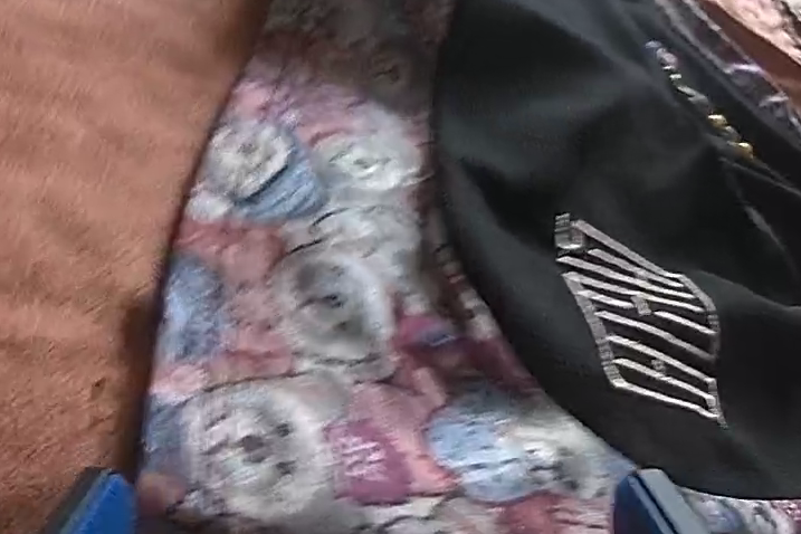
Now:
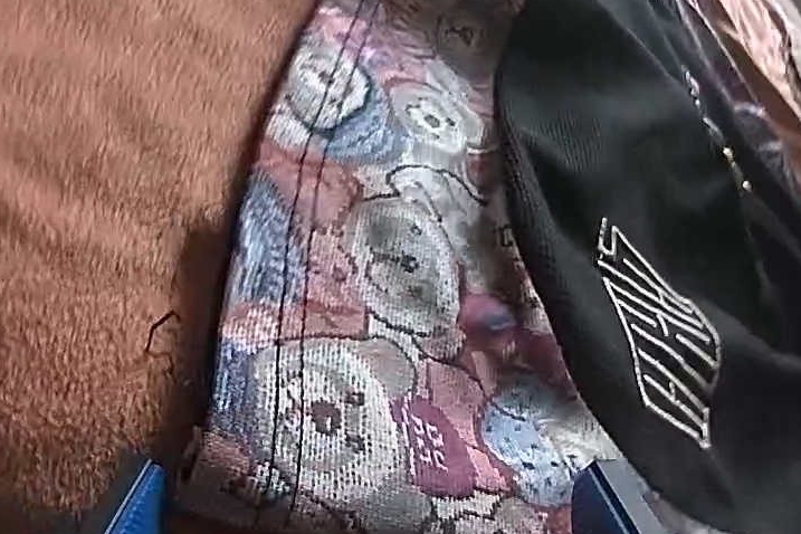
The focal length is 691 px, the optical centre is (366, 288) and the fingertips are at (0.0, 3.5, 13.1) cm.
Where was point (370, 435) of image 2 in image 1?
[299, 458]
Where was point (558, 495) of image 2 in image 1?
[511, 490]
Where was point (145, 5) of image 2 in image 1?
[71, 126]
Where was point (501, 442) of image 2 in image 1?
[447, 449]
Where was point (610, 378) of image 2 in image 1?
[571, 368]
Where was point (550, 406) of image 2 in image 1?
[507, 406]
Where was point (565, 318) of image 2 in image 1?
[515, 319]
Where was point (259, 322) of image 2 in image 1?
[186, 377]
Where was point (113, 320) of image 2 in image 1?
[65, 395]
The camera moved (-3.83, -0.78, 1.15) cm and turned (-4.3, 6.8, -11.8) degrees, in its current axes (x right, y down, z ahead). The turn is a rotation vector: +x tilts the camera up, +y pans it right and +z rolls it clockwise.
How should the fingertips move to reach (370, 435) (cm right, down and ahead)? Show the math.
Same point in image 1: (299, 458)
Lens distortion: small
Corrected for the turn = (299, 458) rotated by (4.3, -6.8, 11.8) degrees = (188, 381)
Shift in x = 188 - 370 = -182 px
Pixels from centre = 188 - 366 = -178 px
Depth = (focal length · move right - pixels from centre · move ahead) / shift = (691 · (-3.83) - (-178) · 1.15) / (-182) = (-2646.53 - (-204.7)) / (-182) = -2441.83 / (-182) = 13.4 cm
Right of the camera = (x - centre x) · depth / focal length = (370 - 366) · 13.4 / 691 = 0.1 cm
Down from the camera = (y - centre y) · depth / focal length = (435 - 288) · 13.4 / 691 = 2.9 cm
Offset = (right, down, depth) - fingertips = (0.1, 2.9, 13.4) - (0.0, 3.5, 13.1) = (0.1, -0.6, 0.3) cm
Would closing now pinch that exact spot? yes
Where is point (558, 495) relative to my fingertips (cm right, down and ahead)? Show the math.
Same point in image 1: (511, 490)
Lens distortion: noticeable, but triangulation still works here
Corrected for the turn = (511, 490) rotated by (4.3, -6.8, 11.8) degrees = (388, 449)
Shift in x = 388 - 558 = -170 px
Pixels from centre = 388 - 366 = 22 px
Depth = (focal length · move right - pixels from centre · move ahead) / shift = (691 · (-3.83) - 22 · 1.15) / (-170) = (-2646.53 - 25.3) / (-170) = -2671.83 / (-170) = 15.7 cm
Right of the camera ≈ 4.7 cm
Down from the camera ≈ 5.0 cm
Offset = (right, down, depth) - fingertips = (4.7, 5.0, 15.7) - (0.0, 3.5, 13.1) = (4.7, 1.5, 2.6) cm
Would closing now pinch that exact spot? no
